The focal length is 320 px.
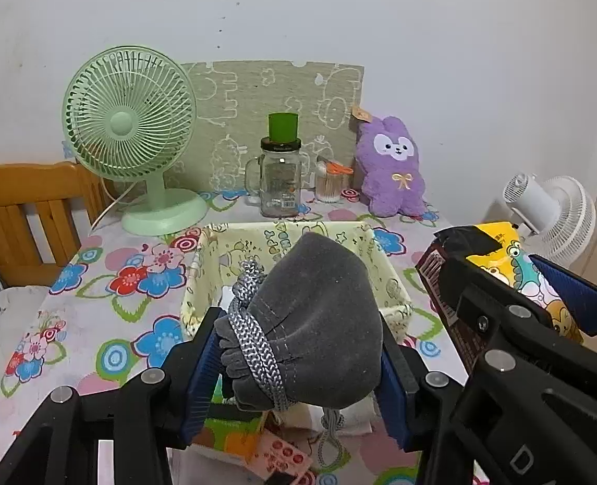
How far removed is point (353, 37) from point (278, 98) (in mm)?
206

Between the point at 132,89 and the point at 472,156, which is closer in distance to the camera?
the point at 132,89

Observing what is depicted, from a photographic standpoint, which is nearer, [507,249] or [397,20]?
[507,249]

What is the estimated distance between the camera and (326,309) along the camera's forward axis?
9.4 centimetres

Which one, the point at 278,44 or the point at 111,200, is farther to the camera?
the point at 111,200

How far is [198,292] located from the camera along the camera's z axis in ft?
0.929

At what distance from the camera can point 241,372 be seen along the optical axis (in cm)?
8.9

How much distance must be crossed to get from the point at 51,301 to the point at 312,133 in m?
0.584

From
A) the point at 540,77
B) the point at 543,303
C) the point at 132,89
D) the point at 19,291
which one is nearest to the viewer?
the point at 543,303

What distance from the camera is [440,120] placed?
67.5 centimetres

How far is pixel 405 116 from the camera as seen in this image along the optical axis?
0.662 meters

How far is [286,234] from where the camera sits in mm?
370

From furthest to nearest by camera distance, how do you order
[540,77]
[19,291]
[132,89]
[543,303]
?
[540,77] > [19,291] > [132,89] > [543,303]

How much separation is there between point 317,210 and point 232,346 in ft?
1.777

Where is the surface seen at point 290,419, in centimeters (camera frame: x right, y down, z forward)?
(-0.6, 15.0, 24.3)

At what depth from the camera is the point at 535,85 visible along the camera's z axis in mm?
639

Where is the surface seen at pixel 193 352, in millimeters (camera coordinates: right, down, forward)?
(-30, 31, 84)

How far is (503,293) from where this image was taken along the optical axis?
84 mm

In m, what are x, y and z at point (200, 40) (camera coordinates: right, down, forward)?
(-0.191, -0.395, 0.520)

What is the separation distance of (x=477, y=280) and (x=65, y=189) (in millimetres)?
777

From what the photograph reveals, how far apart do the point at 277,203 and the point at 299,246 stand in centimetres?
46.8

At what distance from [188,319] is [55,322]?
255 millimetres

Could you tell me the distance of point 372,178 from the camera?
606 mm
